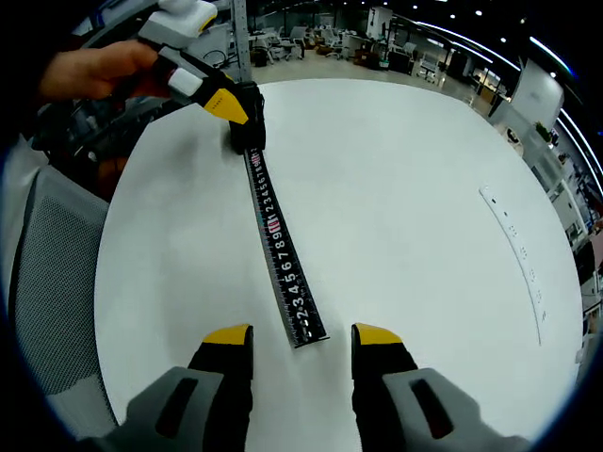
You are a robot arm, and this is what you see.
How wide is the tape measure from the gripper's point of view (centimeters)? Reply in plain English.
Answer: Maybe 2.5 cm.
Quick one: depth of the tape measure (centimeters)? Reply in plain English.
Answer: About 13.2 cm from the camera.
